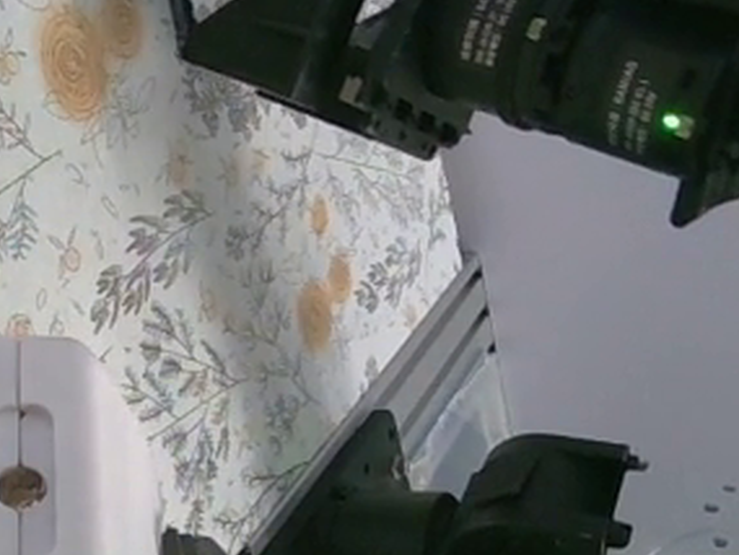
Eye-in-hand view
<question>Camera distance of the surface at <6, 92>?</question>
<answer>The camera is 39.6cm from the surface at <6, 92>.</answer>
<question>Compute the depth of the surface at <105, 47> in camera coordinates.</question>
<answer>The camera is 45.5cm from the surface at <105, 47>.</answer>
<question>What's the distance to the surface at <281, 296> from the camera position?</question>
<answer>Its depth is about 57.5cm.</answer>
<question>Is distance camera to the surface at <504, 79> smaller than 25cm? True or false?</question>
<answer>false</answer>
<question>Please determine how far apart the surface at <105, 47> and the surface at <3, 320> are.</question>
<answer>Estimated: 13.2cm.</answer>
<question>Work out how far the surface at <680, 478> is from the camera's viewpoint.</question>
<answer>Maybe 53.2cm.</answer>
